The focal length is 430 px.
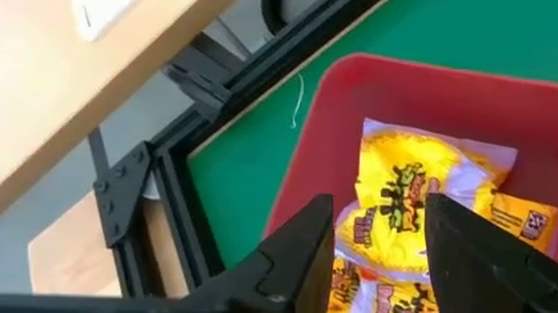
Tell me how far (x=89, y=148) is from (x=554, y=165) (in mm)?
373

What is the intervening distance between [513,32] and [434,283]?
7.91 inches

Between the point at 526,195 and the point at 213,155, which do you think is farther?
the point at 213,155

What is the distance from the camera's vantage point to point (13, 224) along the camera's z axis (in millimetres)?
452

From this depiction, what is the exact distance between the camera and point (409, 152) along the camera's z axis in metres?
0.201

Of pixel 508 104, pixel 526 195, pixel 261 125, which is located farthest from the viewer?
pixel 261 125

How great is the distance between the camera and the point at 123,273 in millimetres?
326

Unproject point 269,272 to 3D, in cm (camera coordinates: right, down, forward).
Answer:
(-0.1, 1.8, 6.7)

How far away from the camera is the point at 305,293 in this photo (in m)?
0.066

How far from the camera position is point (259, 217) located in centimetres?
29.7

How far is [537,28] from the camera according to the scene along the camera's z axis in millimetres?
228

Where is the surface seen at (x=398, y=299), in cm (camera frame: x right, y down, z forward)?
(5.4, 6.4, 19.1)

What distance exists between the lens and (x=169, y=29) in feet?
1.215

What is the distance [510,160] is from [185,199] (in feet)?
0.709

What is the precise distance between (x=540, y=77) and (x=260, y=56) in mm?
185

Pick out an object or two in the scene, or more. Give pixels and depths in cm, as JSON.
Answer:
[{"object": "red bin", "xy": [454, 113], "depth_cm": 20.4}]

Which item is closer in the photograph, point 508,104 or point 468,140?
point 508,104

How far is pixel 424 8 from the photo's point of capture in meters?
0.270
